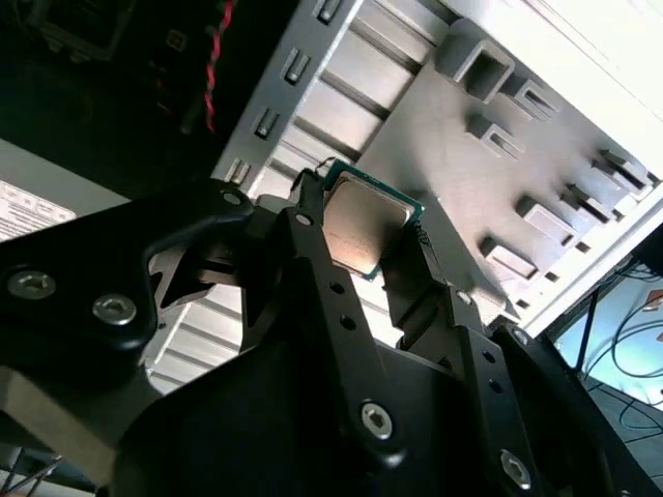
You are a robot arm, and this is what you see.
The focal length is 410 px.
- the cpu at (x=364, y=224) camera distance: 14.5 cm.
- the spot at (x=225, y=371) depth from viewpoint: 6.7 cm.
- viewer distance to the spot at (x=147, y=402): 6.4 cm.
